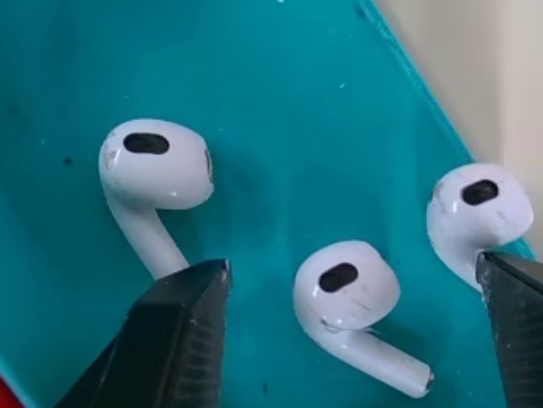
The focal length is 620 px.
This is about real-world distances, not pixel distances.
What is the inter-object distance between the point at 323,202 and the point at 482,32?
1.99 inches

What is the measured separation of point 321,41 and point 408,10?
0.065 feet

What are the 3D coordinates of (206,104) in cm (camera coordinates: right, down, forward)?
(-1.4, -2.1, 13.7)

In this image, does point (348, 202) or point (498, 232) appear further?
point (348, 202)

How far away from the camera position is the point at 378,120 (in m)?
0.137

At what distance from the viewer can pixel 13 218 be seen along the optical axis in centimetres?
13.2

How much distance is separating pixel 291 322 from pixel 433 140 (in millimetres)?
51

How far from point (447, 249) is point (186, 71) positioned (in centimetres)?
6.7

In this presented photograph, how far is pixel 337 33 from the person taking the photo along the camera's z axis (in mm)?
139

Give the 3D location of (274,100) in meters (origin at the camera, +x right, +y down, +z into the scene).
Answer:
(0.001, -0.023, 0.137)

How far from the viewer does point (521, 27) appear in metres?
0.134

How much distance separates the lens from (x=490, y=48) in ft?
0.437

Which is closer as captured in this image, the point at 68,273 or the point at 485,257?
the point at 485,257

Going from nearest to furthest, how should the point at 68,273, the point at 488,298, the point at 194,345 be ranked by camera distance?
the point at 194,345
the point at 488,298
the point at 68,273

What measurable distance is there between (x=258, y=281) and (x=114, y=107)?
48 mm

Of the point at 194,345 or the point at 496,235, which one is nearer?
the point at 194,345

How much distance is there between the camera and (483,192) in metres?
0.118

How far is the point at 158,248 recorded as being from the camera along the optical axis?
12.5 centimetres

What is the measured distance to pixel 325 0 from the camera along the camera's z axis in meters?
0.139

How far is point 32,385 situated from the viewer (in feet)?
0.324

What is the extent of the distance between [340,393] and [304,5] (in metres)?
0.085

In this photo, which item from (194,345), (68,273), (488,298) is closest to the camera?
(194,345)

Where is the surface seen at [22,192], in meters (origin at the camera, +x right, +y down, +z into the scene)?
(-0.051, -0.002, 0.134)
